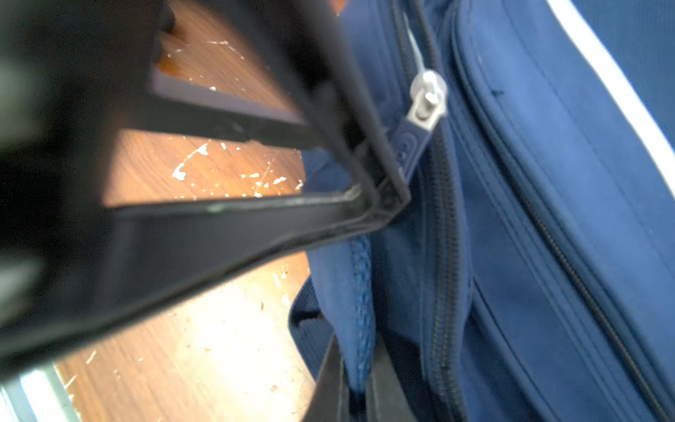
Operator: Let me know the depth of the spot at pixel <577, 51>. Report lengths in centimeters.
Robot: Approximately 12.3 centimeters
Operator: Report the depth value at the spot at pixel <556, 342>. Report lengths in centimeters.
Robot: Approximately 10.0 centimeters
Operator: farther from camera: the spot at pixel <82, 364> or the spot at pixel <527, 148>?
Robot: The spot at pixel <82, 364>
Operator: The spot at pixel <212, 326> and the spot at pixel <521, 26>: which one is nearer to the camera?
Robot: The spot at pixel <521, 26>
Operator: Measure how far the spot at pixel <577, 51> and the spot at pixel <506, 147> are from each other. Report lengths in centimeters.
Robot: Approximately 7.9 centimeters
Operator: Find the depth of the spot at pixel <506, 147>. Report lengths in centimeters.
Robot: Approximately 10.0 centimeters
